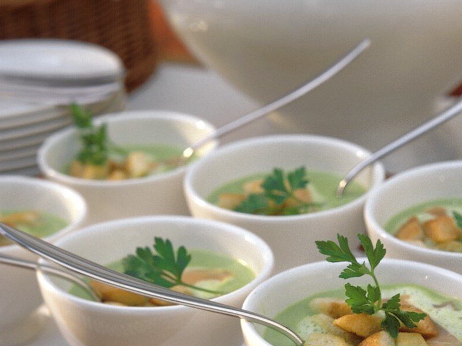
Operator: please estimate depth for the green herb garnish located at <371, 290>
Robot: It's roughly 63.4 cm from the lens.
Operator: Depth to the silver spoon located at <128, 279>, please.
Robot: The depth is 65.4 cm.
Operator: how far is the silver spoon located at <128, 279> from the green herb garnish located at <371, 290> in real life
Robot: I get 11.6 cm.
